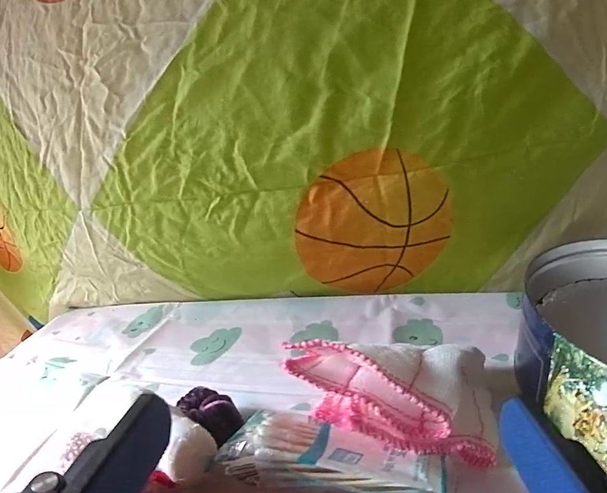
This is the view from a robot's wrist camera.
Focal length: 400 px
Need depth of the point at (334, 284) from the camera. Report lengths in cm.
40.0 centimetres
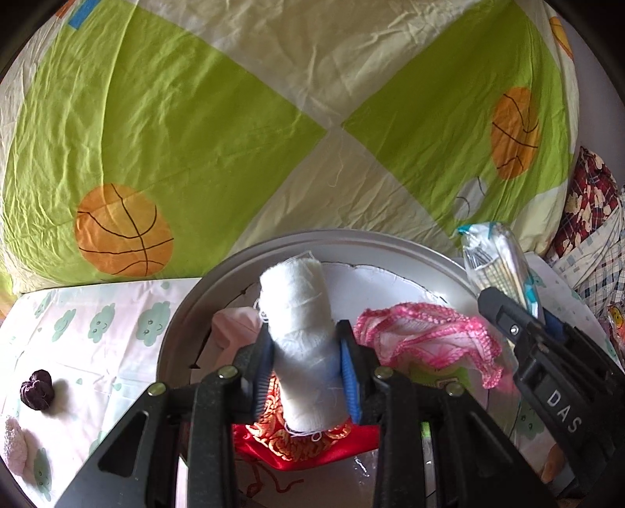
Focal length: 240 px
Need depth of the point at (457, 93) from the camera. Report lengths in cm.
18.5 centimetres
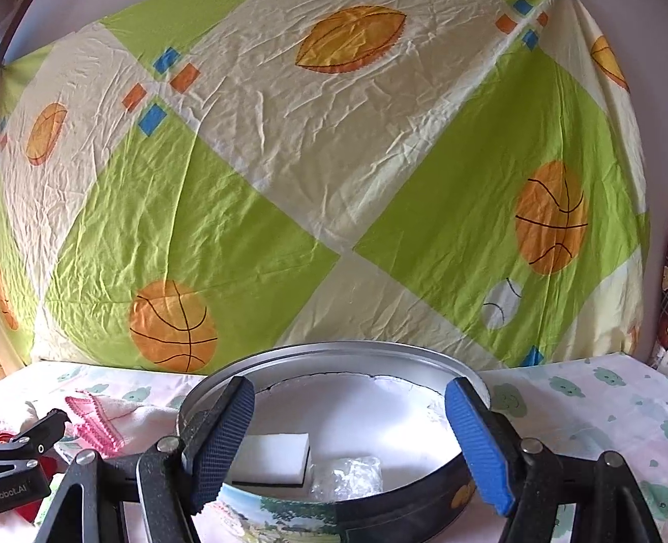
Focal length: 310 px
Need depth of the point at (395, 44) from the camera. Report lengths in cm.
32.7 centimetres
